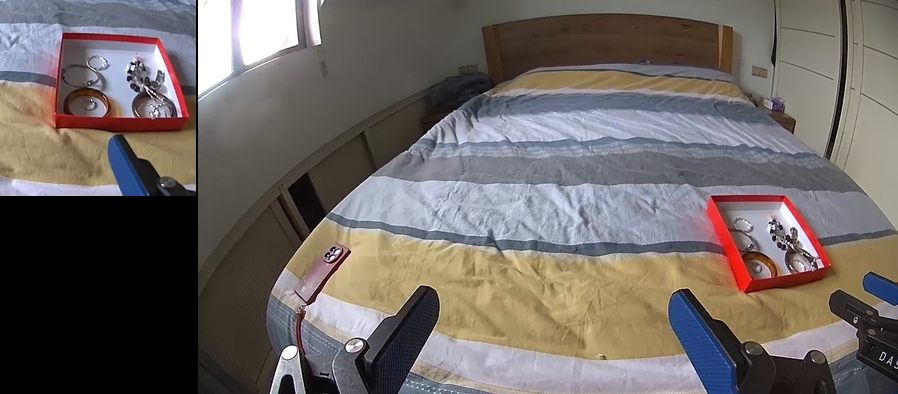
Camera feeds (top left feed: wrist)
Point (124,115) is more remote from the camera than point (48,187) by 3.9 in.
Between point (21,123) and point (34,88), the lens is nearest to point (21,123).
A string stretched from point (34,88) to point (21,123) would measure 3.0 in.
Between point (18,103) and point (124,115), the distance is 6.7 in.
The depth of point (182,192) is 3.0 in.
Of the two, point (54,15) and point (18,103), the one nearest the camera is point (18,103).
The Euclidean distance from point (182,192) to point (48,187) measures 8.6 in.
